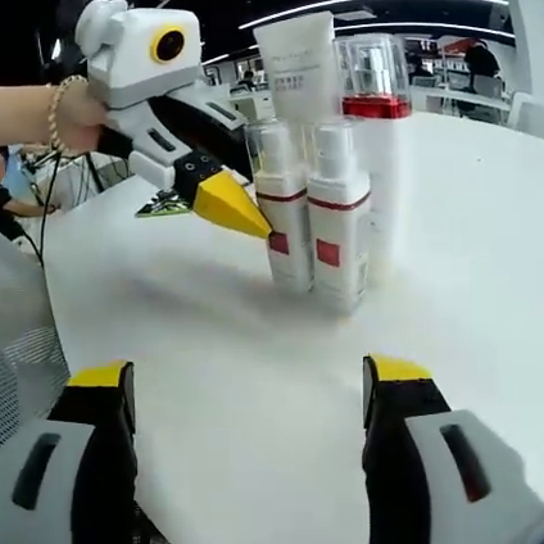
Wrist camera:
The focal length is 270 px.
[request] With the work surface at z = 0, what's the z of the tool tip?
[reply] 2.7 cm
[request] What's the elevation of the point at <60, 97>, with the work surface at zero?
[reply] 18.8 cm
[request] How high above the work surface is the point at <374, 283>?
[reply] 0.0 cm
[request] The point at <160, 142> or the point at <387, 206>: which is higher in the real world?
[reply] the point at <160, 142>
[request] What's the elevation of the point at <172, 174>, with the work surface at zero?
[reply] 10.4 cm
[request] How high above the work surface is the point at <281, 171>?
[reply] 9.5 cm
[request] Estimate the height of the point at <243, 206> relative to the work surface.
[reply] 7.9 cm
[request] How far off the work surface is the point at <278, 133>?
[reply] 11.6 cm
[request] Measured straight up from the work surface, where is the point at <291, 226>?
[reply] 6.4 cm
